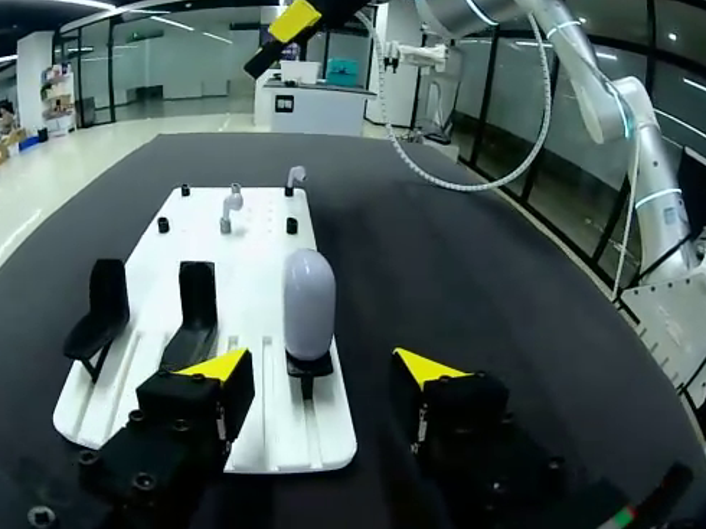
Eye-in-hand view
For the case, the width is two centimetres.
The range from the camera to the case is twelve centimetres.
